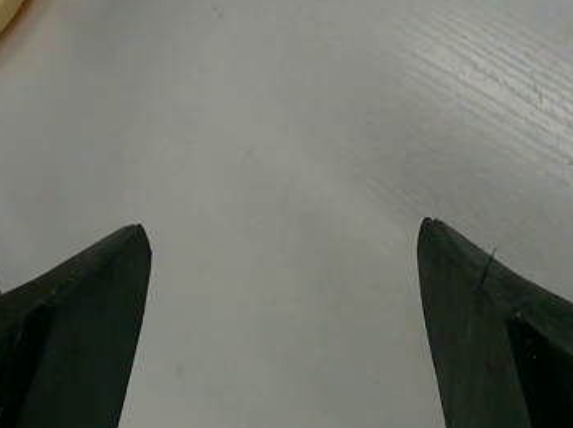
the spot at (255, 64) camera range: 13.0 in
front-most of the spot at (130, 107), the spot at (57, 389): The spot at (57, 389)
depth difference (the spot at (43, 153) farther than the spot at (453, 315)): 12.4 in
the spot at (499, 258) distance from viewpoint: 9.9 in
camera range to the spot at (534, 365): 3.0 in
